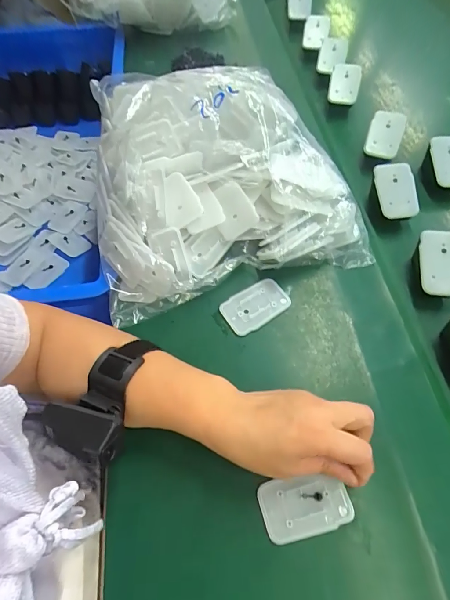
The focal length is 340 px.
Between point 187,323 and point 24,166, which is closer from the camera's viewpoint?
point 187,323

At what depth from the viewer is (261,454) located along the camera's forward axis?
0.246 m

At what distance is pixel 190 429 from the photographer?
0.880ft

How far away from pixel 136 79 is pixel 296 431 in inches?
17.01

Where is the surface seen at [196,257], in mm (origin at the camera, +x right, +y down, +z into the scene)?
(-31, -46, 370)

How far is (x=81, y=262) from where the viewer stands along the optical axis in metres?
0.558

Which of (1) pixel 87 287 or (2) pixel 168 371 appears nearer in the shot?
(2) pixel 168 371

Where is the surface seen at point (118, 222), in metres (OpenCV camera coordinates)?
(-0.112, -0.082, 0.364)

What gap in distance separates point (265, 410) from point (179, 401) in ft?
0.223

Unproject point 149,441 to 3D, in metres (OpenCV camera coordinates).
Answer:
(-0.065, 0.120, 0.293)

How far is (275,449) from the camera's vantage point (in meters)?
0.243

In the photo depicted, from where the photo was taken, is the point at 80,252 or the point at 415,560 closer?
the point at 415,560

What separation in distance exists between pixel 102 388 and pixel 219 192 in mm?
233

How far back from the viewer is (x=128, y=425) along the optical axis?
11.29 inches

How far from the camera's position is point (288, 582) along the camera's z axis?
0.830ft

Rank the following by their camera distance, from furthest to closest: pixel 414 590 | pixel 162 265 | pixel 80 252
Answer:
1. pixel 80 252
2. pixel 162 265
3. pixel 414 590

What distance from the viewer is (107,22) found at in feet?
1.845

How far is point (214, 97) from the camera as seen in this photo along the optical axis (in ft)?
1.251

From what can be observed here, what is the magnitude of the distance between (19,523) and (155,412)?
0.106 m

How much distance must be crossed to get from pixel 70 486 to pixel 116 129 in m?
0.377

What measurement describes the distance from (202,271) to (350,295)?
0.518ft

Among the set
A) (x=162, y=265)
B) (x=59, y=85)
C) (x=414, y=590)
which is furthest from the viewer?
(x=59, y=85)

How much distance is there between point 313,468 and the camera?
26.0 centimetres
